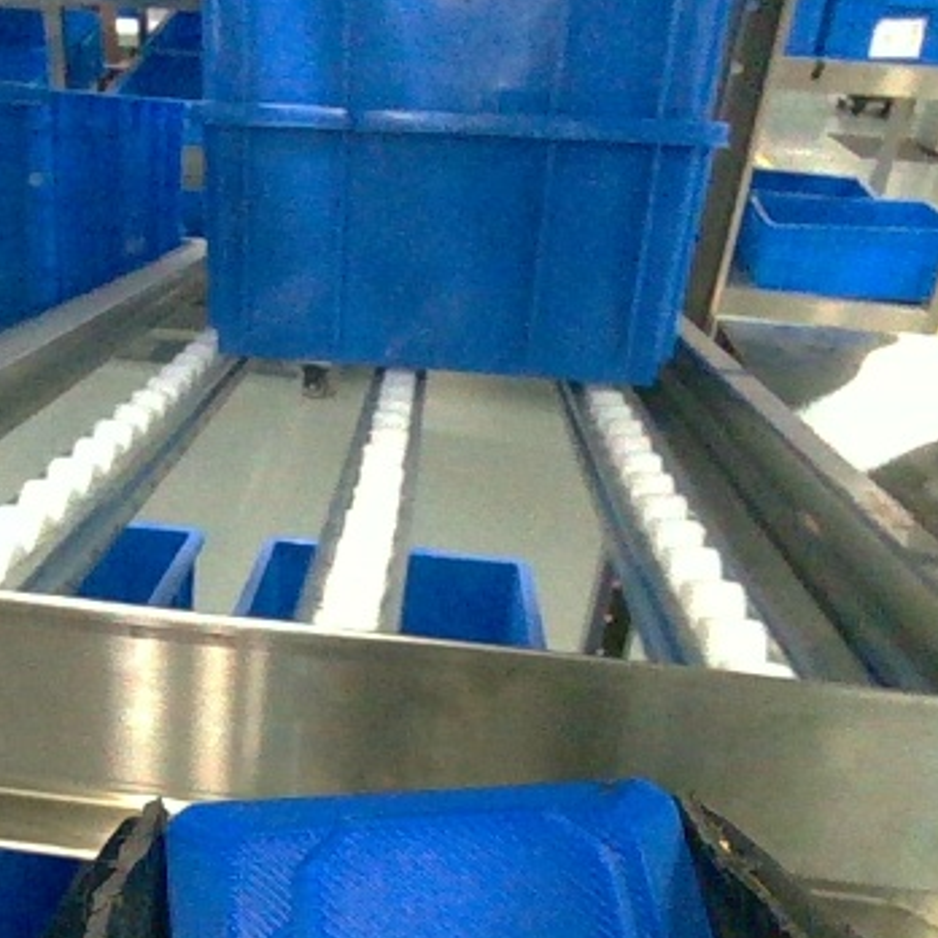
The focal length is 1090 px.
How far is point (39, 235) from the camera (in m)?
0.82
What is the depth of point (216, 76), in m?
0.70
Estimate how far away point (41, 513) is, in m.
0.48
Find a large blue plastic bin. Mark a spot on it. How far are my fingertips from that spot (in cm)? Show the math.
Where the fingertips would meet: at (414, 860), depth ≈ 10.0 cm
Large blue plastic bin: at (448, 154), depth ≈ 70.2 cm
Ahead = object depth − fingertip depth = 70.2 − 10.0 = 60.2 cm
Right of the fingertips ≈ 7.5 cm
Down from the fingertips ≈ -32.0 cm
Total distance = √(ahead² + right² + down²) = √(60.2² + 7.5² + (-32.0)²) = 68.6 cm
